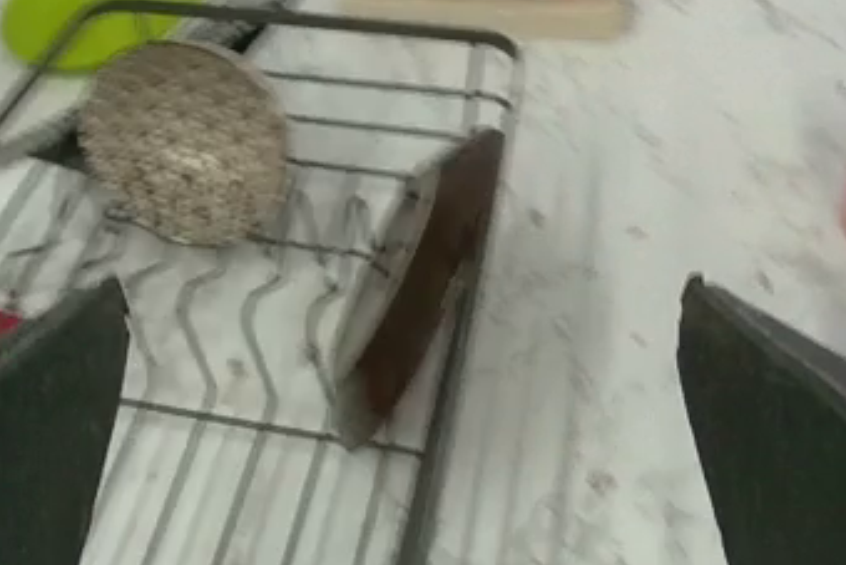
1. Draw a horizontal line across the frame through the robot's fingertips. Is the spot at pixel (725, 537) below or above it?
Below.
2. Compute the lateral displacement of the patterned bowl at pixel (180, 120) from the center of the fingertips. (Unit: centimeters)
11.8 centimeters left.
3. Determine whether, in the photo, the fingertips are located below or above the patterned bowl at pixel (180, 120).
Below.
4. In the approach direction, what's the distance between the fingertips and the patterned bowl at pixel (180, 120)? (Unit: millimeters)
273 millimeters.
